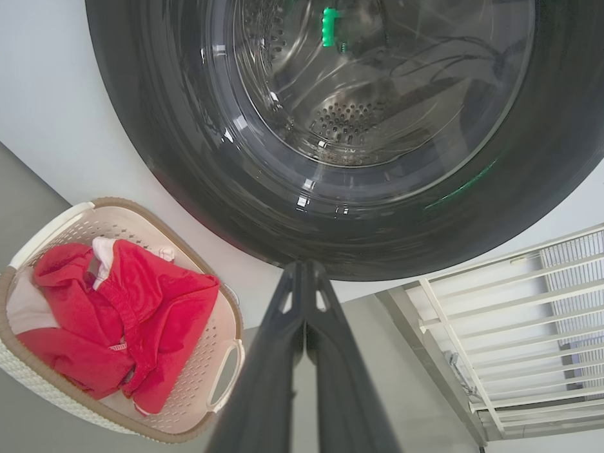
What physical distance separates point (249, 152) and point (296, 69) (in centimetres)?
11.3

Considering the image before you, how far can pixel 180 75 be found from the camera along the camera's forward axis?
0.328m

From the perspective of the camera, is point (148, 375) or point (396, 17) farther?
point (148, 375)

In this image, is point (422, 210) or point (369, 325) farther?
point (369, 325)

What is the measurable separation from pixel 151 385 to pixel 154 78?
38.7cm

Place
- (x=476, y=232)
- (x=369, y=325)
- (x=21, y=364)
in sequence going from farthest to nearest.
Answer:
(x=369, y=325), (x=476, y=232), (x=21, y=364)

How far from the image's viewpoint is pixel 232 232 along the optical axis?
0.418 m

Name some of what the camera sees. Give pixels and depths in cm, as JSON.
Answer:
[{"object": "bare perforated drum", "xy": [348, 123], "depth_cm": 39.2}]

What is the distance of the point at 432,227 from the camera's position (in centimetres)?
38.0

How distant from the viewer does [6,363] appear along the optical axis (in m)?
0.299

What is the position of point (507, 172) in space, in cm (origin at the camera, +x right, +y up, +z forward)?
(22.2, 5.8, 33.3)

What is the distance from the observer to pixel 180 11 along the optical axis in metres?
0.300

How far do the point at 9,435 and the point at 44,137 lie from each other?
379 mm

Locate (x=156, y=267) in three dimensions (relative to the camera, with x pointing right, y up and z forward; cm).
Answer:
(-20.8, -5.9, 45.1)

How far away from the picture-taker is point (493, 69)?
30.7cm

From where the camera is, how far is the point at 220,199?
39.5 centimetres

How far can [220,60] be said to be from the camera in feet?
1.186

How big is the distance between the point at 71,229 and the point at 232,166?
224 millimetres
